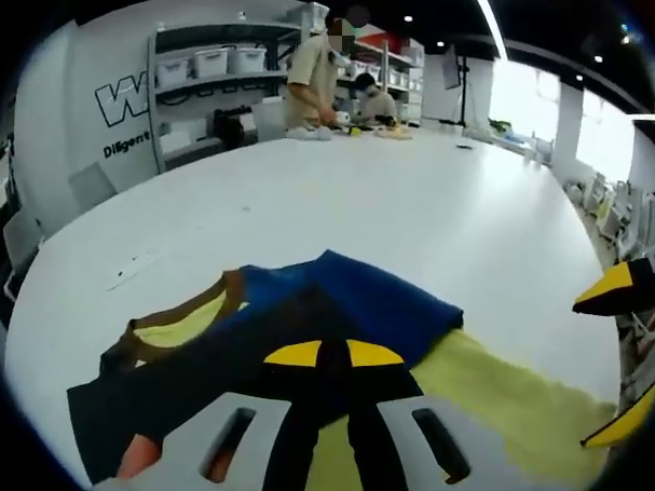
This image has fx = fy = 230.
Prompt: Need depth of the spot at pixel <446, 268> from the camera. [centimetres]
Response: 22.4 cm.

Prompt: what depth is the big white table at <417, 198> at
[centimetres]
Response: 37.4 cm.

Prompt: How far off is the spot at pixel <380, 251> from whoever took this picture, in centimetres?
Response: 25.4 cm.

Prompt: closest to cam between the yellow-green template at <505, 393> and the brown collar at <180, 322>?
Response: The yellow-green template.

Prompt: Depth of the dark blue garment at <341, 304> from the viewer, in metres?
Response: 0.179 m.

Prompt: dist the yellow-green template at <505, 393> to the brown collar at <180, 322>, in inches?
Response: 10.7 in.

